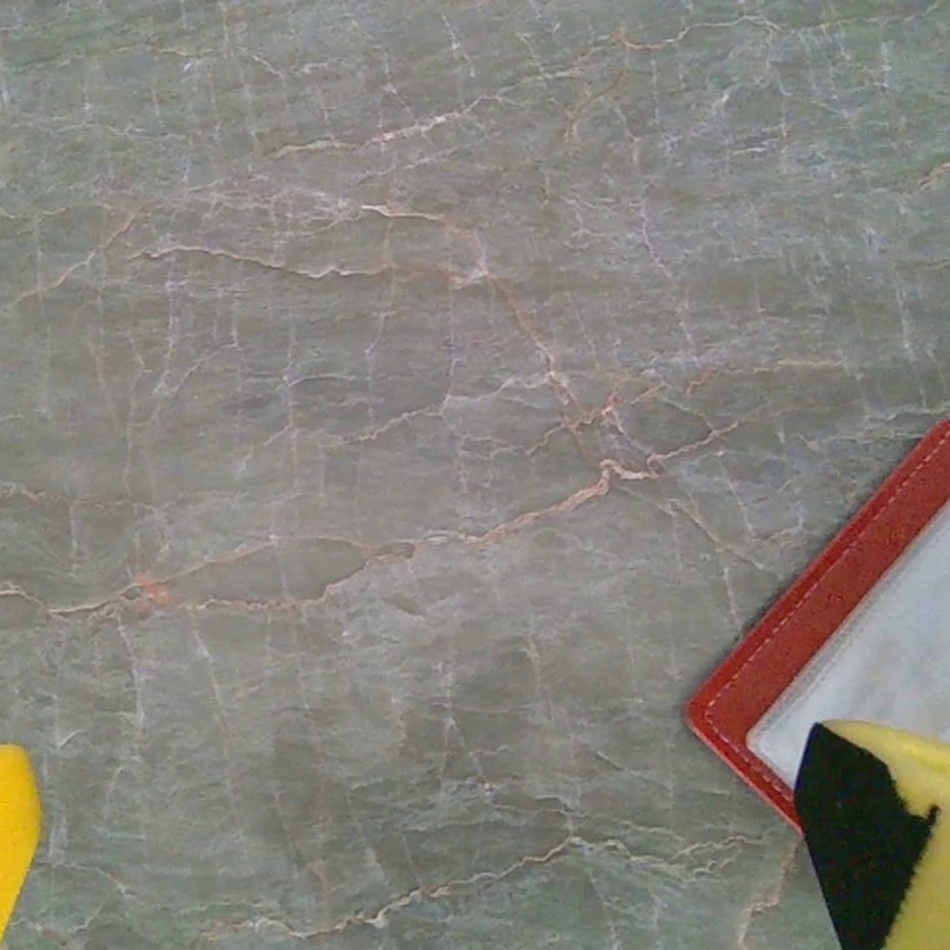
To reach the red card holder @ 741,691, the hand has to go right.
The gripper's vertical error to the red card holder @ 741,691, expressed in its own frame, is 0.056 m down.
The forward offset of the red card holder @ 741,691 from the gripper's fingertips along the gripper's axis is 0.077 m.
